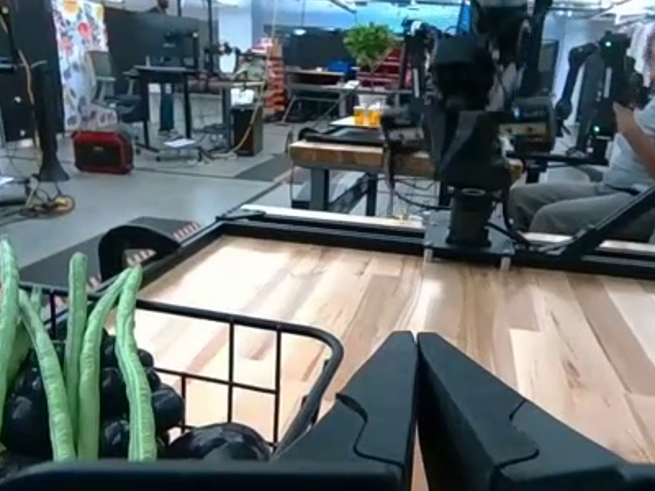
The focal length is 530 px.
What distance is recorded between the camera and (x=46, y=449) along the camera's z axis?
0.195 metres

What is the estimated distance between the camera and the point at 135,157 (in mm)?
5498

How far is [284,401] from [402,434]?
36.4 centimetres

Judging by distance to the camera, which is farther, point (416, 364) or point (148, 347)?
point (148, 347)

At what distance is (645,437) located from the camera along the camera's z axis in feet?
1.209

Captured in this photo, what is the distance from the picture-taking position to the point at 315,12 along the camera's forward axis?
16.311 feet

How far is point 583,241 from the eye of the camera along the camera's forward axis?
686 millimetres

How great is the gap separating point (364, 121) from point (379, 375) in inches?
82.24

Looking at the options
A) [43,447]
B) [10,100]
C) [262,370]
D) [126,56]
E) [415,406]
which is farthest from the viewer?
[126,56]

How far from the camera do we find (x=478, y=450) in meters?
0.062

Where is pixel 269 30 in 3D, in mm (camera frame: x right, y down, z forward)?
(-526, -1995, 5058)

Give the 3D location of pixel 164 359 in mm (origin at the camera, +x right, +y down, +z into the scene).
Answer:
(-140, 99, 469)

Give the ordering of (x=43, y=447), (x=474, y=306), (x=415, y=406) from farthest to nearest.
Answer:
(x=474, y=306)
(x=43, y=447)
(x=415, y=406)

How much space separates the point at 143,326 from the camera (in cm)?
52.7

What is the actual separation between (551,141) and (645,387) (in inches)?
9.94

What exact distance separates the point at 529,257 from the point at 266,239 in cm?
37.4

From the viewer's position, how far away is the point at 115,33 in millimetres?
5078

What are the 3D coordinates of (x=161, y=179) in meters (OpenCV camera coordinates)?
(-1.453, -0.580, 4.852)

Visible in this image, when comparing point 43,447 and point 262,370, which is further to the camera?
point 262,370

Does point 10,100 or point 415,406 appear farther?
point 10,100

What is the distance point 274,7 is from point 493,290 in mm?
4990

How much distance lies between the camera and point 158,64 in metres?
5.183
